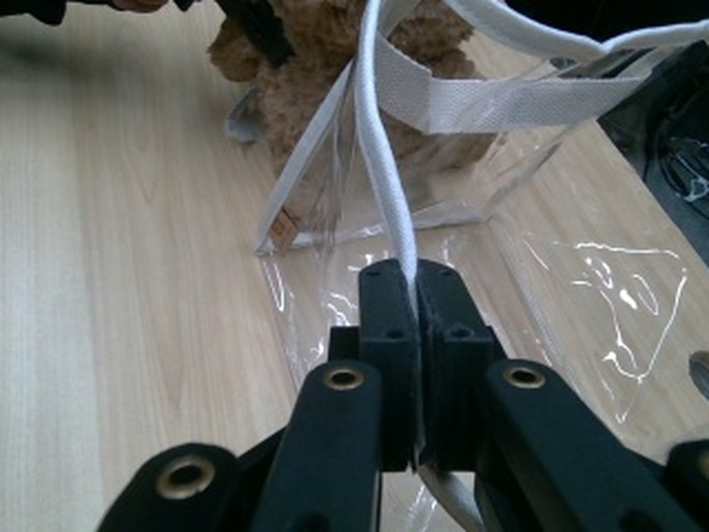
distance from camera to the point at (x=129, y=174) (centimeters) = 34.0
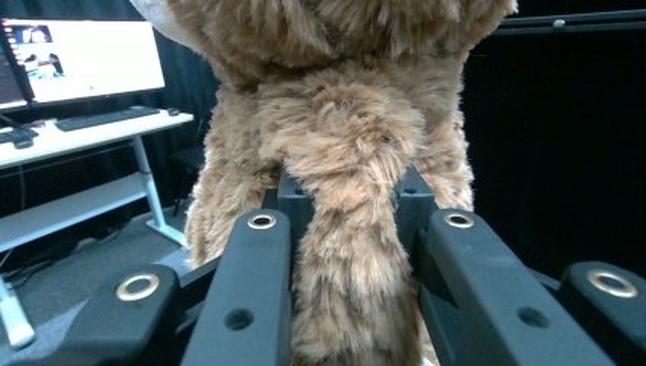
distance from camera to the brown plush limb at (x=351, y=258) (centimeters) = 7.8
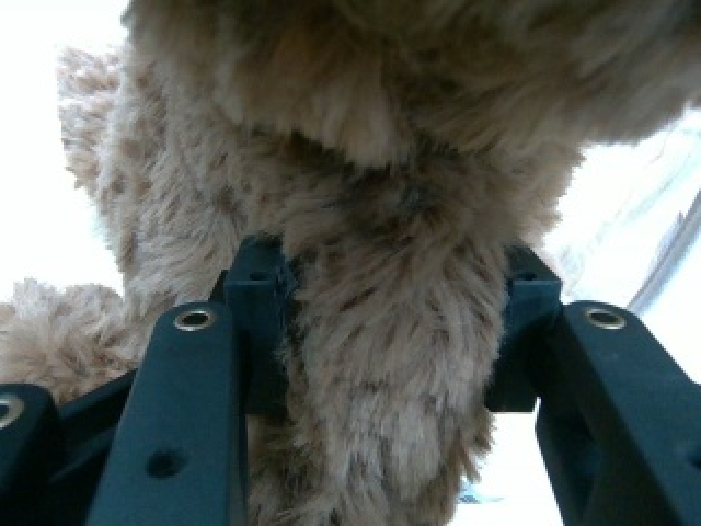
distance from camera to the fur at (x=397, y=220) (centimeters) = 8.1
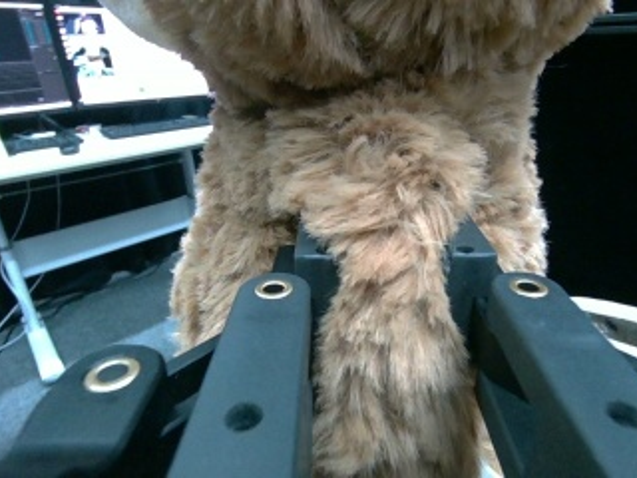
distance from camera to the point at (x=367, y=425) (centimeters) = 7.7
